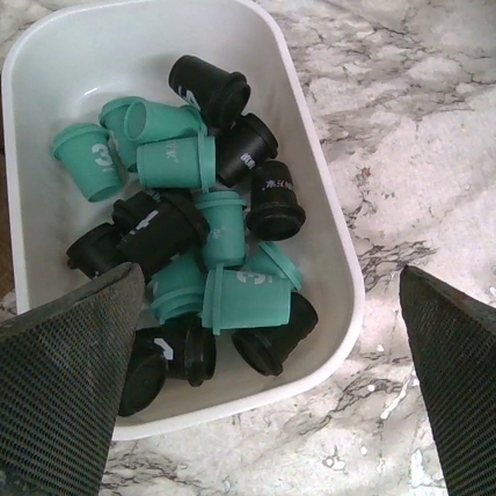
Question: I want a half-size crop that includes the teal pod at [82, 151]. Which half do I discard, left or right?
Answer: right

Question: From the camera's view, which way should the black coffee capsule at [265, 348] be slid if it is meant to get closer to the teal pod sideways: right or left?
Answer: left

